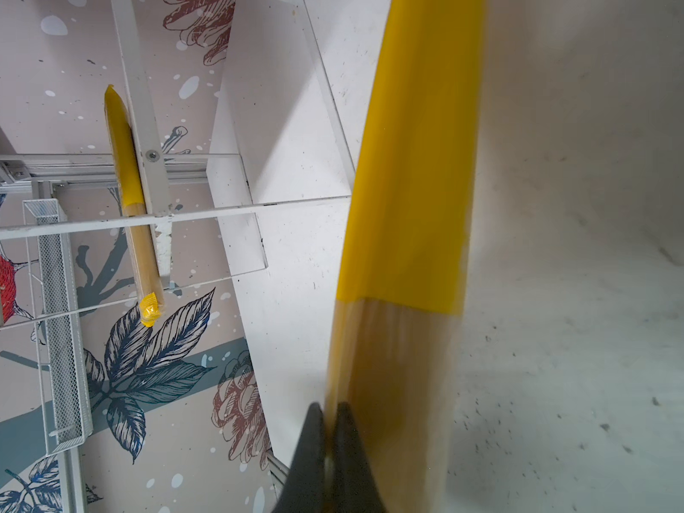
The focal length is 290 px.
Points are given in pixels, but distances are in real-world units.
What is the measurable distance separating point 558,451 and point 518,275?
0.301 feet

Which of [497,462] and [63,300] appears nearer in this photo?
[497,462]

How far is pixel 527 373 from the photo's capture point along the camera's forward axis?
0.170m

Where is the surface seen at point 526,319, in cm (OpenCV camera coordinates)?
(10.2, 3.3, 16.5)

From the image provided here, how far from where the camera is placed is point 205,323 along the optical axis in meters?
0.734

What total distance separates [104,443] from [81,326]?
0.776 feet

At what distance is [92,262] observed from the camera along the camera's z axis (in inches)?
25.63

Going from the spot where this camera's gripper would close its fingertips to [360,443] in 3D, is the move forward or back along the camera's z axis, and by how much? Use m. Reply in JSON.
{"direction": "back", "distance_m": 0.020}

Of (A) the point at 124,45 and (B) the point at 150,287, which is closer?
(A) the point at 124,45

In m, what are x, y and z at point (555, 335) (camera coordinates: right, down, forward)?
(0.110, 0.038, 0.155)

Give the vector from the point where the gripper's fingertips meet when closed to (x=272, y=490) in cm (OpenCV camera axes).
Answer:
(-16.7, 48.9, 61.3)

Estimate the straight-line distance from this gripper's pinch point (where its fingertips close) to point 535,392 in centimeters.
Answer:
13.7

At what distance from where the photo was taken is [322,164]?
304 millimetres

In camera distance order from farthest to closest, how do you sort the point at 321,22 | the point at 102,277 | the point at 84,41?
the point at 102,277 → the point at 84,41 → the point at 321,22

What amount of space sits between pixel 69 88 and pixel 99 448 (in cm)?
66.1

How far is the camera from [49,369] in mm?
539

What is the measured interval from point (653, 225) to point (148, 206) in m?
0.256

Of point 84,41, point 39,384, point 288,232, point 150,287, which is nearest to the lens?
point 150,287

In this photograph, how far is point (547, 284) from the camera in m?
0.154

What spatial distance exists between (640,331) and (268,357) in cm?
55.2

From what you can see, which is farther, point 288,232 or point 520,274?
point 288,232

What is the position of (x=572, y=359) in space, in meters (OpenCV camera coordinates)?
(0.115, 0.048, 0.151)

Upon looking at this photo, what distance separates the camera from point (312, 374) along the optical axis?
0.415 m

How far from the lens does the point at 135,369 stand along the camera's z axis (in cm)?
63.9

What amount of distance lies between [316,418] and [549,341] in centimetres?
13.8

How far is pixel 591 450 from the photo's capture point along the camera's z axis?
0.496ft

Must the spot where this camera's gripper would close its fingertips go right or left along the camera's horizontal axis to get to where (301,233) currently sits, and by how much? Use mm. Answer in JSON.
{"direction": "left", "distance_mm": 48}
